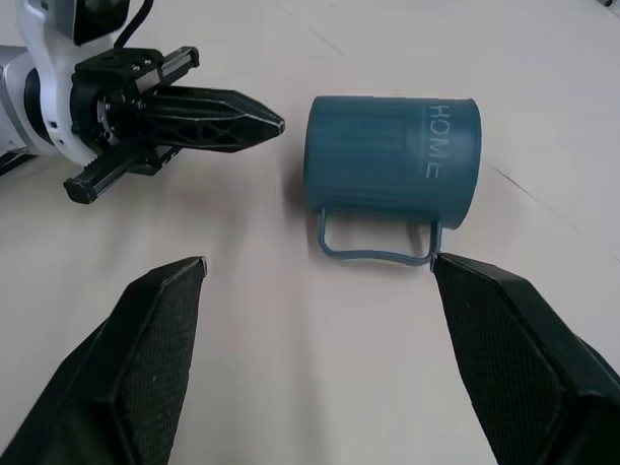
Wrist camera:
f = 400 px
**Of the two, the tipped mug @ (392,153) and the spot at (507,317), which is closest to the camera? Tell me briefly.**
Going with the spot at (507,317).

**depth from camera for the spot at (291,309)
I need it in centimetres. Tell me briefly.**
Somewhere near 23.7 cm.

**Is the separation between the spot at (9,79) and the camera under 10 cm? Yes or no?**
No

**Camera-to-spot at (18,168) range in centimetres? Tell me briefly.**
Maybe 28.9 cm.

**From the camera's point of view, which is nearer: the spot at (262,303) or the spot at (246,439)? Tell me briefly.**
Going with the spot at (246,439).

